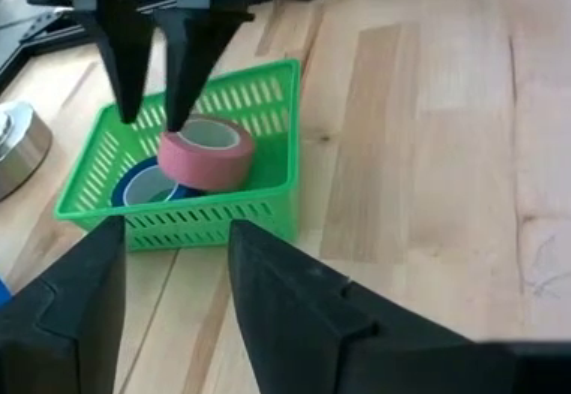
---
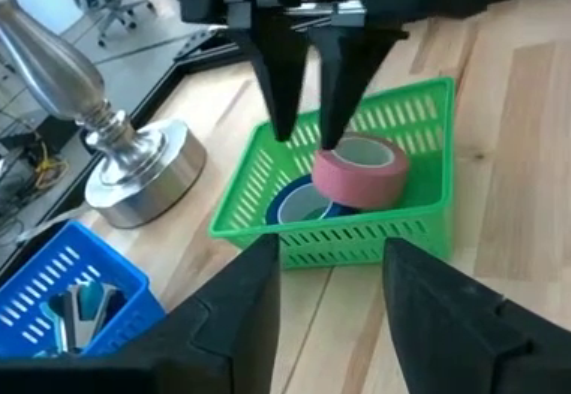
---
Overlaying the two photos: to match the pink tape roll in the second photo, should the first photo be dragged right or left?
right

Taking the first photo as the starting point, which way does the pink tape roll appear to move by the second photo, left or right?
right

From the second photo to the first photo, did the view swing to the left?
no

